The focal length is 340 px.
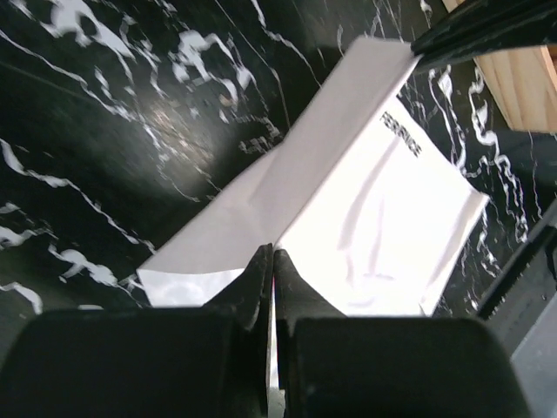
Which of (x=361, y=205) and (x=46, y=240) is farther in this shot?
(x=361, y=205)

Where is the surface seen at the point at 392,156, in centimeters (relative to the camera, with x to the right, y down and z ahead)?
(8.4, -4.2, 25.3)

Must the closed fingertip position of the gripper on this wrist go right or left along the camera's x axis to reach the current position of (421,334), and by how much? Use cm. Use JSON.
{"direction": "right", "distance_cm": 1.6}

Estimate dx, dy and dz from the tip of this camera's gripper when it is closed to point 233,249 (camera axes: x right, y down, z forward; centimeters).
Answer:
(-2.0, -0.1, 1.5)

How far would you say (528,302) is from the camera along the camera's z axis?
17.82 inches

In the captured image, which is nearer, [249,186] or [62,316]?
[62,316]

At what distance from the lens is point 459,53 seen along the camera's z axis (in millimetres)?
131

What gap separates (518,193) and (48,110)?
42.6cm

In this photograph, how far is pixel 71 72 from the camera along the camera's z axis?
145 mm

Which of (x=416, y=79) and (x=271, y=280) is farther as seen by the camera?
(x=416, y=79)

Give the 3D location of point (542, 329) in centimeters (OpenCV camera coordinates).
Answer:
(39.6, 17.7, 50.5)

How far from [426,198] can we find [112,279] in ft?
0.803

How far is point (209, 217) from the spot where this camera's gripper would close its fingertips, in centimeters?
5.6

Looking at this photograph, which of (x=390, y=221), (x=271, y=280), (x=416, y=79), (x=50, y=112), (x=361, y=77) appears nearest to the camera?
(x=271, y=280)

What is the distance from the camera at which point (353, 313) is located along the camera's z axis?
0.279 m

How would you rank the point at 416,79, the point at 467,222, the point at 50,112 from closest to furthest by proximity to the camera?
the point at 50,112 < the point at 416,79 < the point at 467,222

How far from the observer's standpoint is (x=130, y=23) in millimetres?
151

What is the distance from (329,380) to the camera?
32 millimetres

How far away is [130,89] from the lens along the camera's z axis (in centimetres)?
15.8

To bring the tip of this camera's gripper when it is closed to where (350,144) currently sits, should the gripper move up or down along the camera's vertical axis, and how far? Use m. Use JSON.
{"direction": "up", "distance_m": 0.048}

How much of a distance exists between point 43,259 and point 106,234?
0.029 meters

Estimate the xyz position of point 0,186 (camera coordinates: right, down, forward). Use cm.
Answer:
(-11.9, -1.1, 14.3)

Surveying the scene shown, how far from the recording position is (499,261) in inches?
15.35

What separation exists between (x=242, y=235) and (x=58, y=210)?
86mm

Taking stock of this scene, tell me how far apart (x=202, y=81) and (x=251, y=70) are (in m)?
0.028

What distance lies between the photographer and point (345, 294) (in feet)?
0.866

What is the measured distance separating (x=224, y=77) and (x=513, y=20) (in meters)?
0.126
